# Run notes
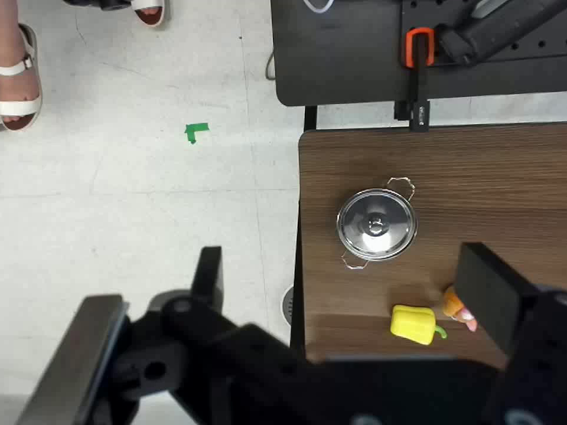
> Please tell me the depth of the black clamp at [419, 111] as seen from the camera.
It's about 48.1 centimeters away.
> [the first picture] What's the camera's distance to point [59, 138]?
It's roughly 149.1 centimeters from the lens.
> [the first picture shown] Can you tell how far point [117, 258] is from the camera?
Its depth is about 165.2 centimeters.
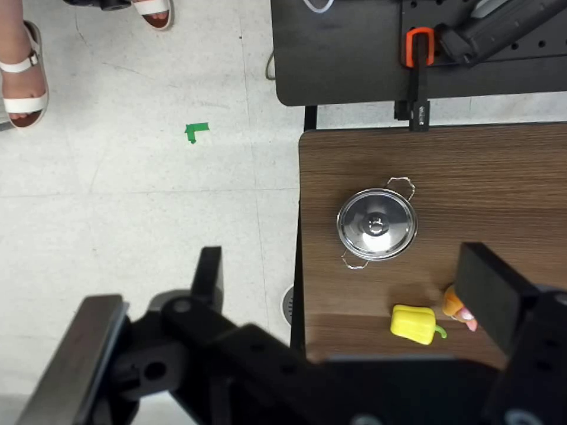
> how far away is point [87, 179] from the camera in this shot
153.7 centimeters, roughly.
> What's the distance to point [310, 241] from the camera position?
63.5 centimeters, roughly.
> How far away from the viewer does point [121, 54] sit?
134.6 centimeters from the camera.
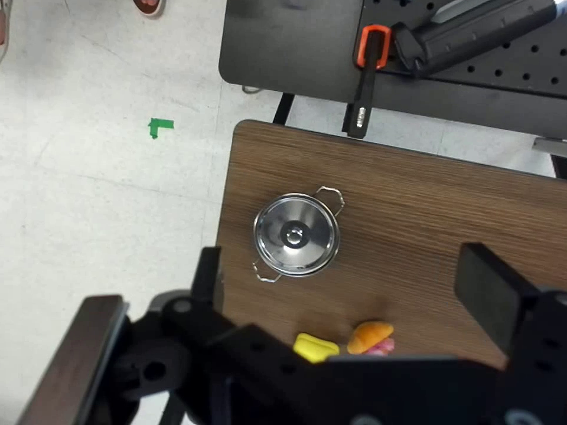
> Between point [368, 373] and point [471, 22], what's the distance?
My estimate is 39.5 centimeters.
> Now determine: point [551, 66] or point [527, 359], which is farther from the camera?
Point [551, 66], it's more distant.
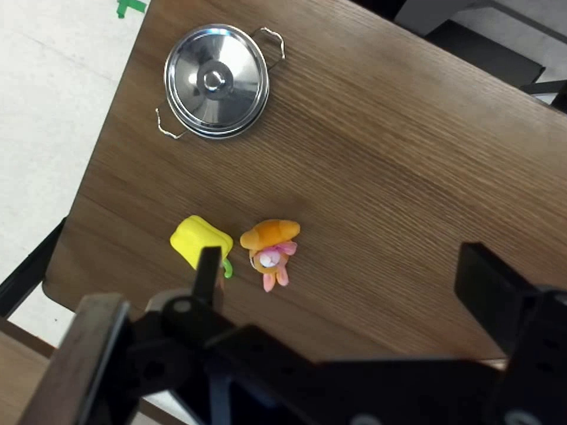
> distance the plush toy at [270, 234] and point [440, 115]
My estimate is 20.1 centimeters.
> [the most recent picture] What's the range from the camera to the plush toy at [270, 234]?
44.3 centimeters, roughly.
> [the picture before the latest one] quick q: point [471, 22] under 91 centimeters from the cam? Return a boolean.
True
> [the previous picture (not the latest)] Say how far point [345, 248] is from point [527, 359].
46.4 centimeters or so.
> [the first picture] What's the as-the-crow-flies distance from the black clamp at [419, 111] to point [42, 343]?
199.2 centimeters or so.
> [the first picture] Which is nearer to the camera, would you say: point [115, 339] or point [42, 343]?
Point [115, 339] is closest.
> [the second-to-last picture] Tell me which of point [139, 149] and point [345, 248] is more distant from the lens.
Point [139, 149] is the farther one.
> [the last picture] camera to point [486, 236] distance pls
It's 43.8 centimeters away.
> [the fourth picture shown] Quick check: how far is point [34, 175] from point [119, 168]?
Estimated: 111.2 centimeters.
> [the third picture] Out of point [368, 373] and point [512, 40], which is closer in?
Pretty sure it's point [368, 373].
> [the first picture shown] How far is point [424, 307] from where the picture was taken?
64.5 centimeters from the camera.
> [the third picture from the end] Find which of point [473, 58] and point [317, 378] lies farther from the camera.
Point [473, 58] is further away.
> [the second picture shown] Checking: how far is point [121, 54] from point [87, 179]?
The distance is about 46.7 centimeters.
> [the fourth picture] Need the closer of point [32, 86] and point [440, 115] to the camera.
I'd say point [440, 115].
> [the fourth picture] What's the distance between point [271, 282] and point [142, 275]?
Just about 15.8 centimeters.
